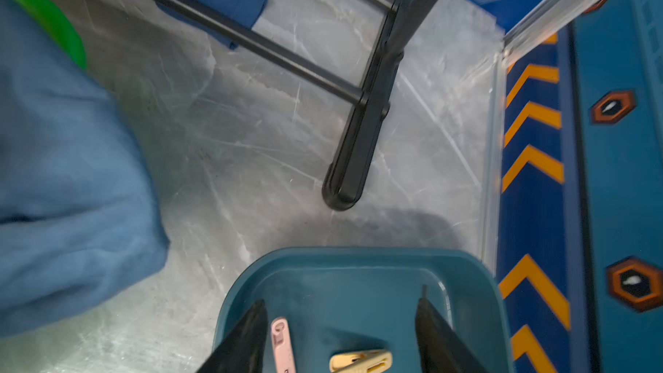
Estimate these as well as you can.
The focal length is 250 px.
**Question:** What is the fingertip distance to the yellow clothespin at pixel (358, 366)? Report lengths in mm. Answer in JSON.
**Answer:** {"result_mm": 160}

**Question:** By how much should the gripper move forward to bring its tips level with the blue bin at pixel (346, 293)? Report lengths in mm. Answer in JSON.
**Answer:** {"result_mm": 110}

**Question:** What's the left-right separation from the fingertips to the blue bin at pixel (346, 293)? Report lengths in mm. Answer in JSON. Positive means right.
**Answer:** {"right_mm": 2}

